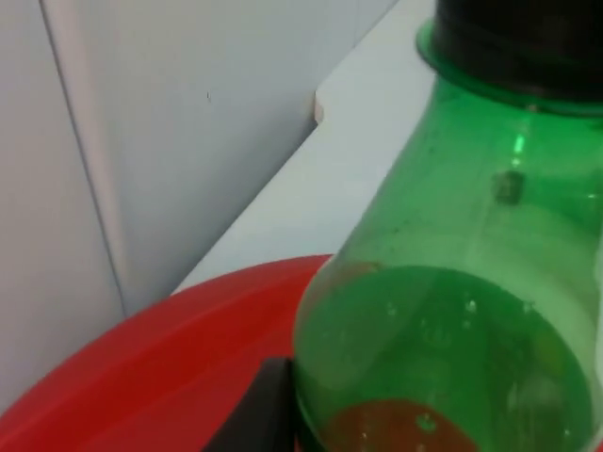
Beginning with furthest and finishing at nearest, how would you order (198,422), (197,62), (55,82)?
(197,62), (198,422), (55,82)

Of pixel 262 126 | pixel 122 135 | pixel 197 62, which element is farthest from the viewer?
pixel 262 126

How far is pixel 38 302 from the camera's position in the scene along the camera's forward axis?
0.280 m

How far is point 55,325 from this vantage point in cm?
29.6

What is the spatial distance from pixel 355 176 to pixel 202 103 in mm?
133

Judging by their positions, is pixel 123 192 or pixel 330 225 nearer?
pixel 123 192

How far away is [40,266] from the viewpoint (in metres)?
0.272

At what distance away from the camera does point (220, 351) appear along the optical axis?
28.9 centimetres

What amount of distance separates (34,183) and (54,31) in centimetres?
6.4

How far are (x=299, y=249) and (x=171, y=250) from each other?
85 millimetres

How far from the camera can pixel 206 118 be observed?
1.235ft

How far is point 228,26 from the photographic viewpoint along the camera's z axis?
1.211ft

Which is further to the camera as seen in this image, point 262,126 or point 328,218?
point 262,126

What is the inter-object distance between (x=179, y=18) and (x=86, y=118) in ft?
0.279

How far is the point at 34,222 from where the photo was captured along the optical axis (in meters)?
0.260

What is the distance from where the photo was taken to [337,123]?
500 millimetres

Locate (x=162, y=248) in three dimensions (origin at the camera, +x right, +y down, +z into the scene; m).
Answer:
(-0.091, 0.007, 0.370)

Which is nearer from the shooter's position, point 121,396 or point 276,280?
point 121,396

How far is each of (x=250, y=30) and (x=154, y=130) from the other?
0.119 meters

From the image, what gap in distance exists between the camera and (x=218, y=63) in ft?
1.215

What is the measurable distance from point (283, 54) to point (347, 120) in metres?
0.083

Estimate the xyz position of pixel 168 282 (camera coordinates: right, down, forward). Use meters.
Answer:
(-0.092, 0.031, 0.387)

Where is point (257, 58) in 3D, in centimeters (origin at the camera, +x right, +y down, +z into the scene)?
(-3.4, -12.9, 42.0)
